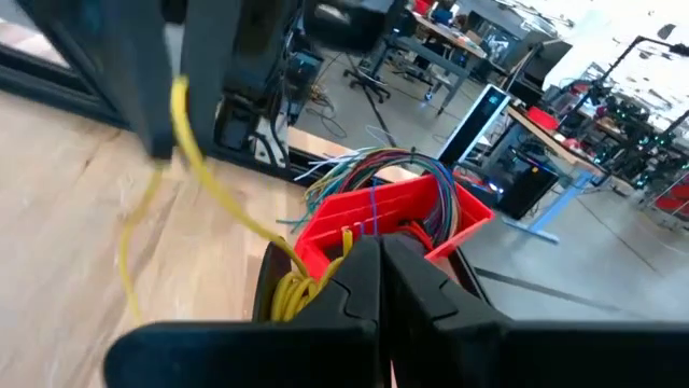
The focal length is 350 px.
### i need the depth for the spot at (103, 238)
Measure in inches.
Around 12.4 inches.

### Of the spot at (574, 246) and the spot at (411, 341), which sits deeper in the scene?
The spot at (574, 246).

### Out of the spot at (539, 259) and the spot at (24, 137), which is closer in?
The spot at (24, 137).

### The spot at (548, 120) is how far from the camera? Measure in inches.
Around 128.9 inches.

